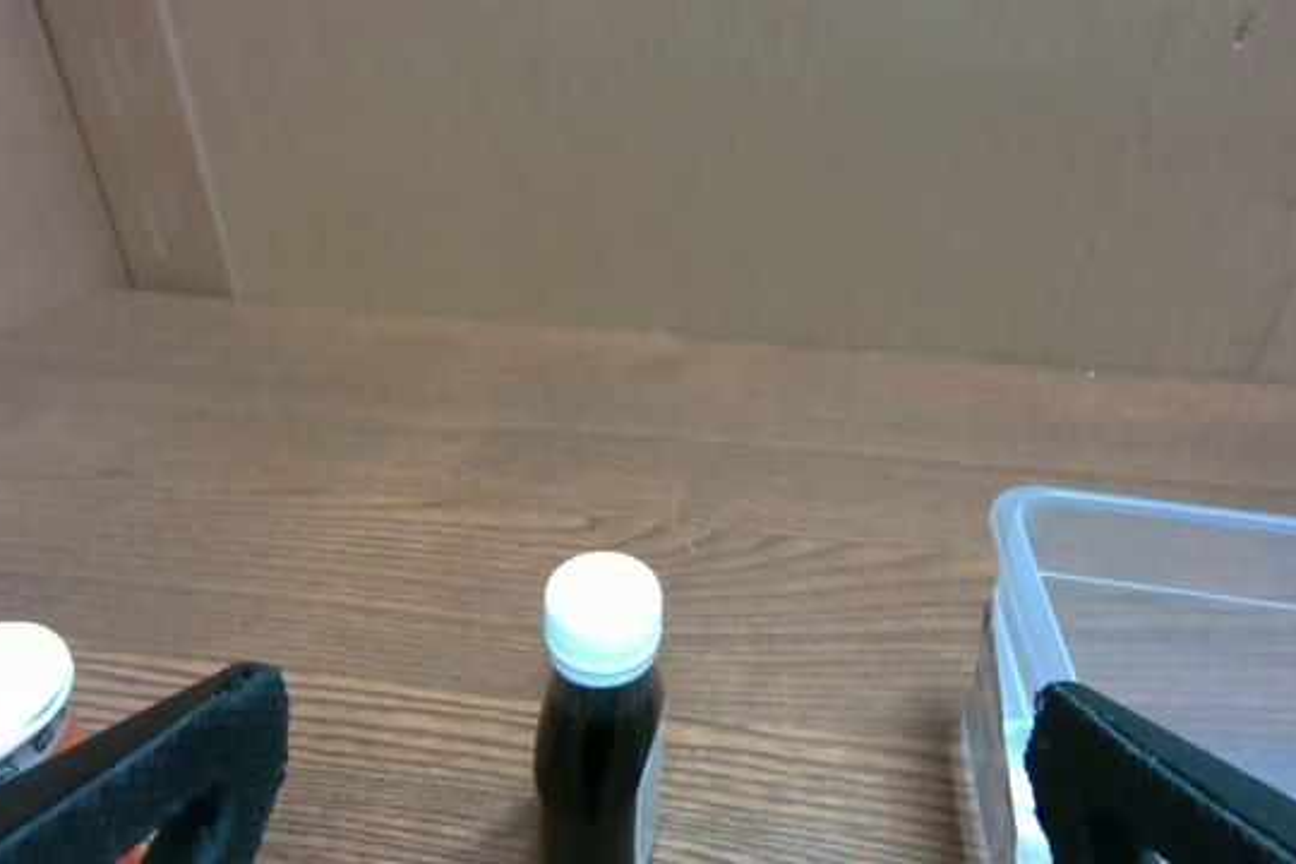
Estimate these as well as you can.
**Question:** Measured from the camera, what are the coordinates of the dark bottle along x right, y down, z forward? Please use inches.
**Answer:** (-0.5, 2.6, 7.3)

